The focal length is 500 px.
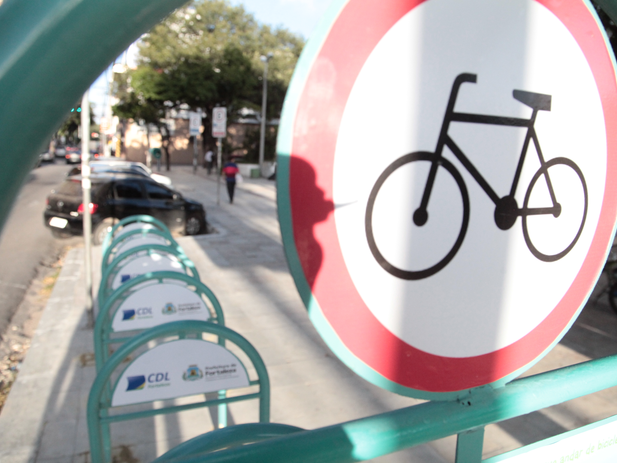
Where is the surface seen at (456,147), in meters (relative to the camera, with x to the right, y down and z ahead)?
(0.27, -0.15, 0.90)

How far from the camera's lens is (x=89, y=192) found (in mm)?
6240

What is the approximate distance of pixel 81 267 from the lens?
8.78m

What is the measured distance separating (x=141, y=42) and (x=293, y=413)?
3196 cm

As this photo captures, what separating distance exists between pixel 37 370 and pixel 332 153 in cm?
501

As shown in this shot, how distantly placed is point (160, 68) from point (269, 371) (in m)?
30.5

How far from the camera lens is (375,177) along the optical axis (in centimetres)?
83

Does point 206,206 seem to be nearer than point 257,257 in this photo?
No

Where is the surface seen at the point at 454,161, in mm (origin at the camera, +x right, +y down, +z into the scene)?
(266, -127, 908)

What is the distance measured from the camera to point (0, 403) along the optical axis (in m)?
4.31

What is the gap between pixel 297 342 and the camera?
18.5 ft

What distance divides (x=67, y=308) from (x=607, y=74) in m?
6.89

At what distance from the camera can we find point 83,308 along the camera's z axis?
21.7 ft

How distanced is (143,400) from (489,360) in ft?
7.09

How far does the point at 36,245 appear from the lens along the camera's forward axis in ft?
35.6

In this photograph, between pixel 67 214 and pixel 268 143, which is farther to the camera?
pixel 268 143

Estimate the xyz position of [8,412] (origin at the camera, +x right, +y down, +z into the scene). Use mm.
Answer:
(-2417, 1452, 4011)

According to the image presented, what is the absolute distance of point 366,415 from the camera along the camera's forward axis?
4369 mm

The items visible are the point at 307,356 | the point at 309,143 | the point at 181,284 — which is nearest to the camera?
the point at 309,143

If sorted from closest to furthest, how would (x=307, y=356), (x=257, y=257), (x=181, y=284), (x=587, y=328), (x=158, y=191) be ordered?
(x=181, y=284) < (x=307, y=356) < (x=587, y=328) < (x=257, y=257) < (x=158, y=191)

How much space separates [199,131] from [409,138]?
22013 mm

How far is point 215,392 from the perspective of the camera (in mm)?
3297

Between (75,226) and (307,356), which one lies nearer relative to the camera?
(307,356)
